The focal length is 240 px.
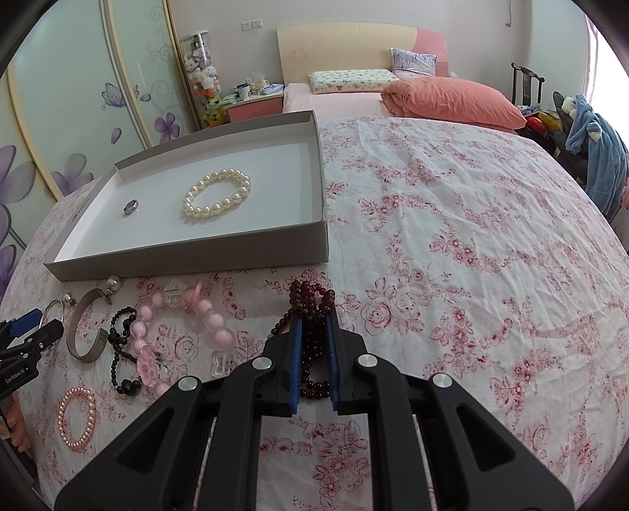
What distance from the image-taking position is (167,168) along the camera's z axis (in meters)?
0.278

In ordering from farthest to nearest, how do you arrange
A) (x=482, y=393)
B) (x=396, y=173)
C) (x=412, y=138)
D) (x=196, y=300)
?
(x=412, y=138), (x=396, y=173), (x=196, y=300), (x=482, y=393)

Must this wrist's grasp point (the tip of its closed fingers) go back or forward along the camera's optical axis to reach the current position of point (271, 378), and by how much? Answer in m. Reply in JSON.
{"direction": "back", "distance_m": 0.059}

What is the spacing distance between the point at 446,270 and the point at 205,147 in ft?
1.019

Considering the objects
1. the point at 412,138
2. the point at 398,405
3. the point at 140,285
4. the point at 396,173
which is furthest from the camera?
the point at 412,138

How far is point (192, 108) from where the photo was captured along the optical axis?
5.719 ft

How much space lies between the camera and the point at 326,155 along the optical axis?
246 millimetres

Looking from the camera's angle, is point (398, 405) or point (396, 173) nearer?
point (398, 405)

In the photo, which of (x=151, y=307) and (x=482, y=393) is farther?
(x=151, y=307)

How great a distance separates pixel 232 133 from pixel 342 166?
0.157 m

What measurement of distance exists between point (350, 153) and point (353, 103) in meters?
1.268

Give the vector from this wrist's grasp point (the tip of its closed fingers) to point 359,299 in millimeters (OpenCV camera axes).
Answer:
(25, -11, 7)

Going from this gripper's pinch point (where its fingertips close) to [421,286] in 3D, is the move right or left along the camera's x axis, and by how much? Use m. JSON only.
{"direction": "right", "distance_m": 0.064}

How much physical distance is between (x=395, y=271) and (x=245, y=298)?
0.308ft

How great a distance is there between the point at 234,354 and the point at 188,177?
0.222 m

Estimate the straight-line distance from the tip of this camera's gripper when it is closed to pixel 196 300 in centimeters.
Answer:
7.4

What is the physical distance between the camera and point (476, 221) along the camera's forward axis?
0.165 meters

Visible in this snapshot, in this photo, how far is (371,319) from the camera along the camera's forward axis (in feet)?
0.417

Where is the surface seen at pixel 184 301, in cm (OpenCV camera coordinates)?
(-8.3, 3.0, 13.8)

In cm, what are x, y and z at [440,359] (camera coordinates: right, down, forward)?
(6.6, 5.5, 10.7)

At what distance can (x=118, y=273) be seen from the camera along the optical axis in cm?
15.4

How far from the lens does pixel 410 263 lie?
0.148 meters

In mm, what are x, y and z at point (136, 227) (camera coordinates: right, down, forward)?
(-188, -30, 205)

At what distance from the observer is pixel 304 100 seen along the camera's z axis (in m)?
1.346

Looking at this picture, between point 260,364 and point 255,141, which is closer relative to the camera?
point 260,364

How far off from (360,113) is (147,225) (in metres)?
1.236

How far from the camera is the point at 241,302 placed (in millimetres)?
142
